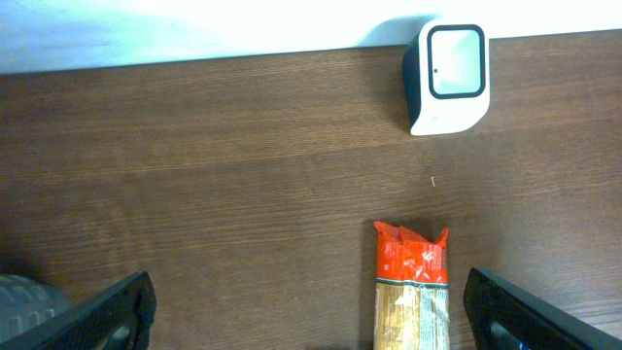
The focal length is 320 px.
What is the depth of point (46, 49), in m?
0.378
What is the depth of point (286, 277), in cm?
37.7
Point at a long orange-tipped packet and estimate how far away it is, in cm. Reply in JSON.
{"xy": [411, 324], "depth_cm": 34.5}
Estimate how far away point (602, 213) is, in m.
0.436
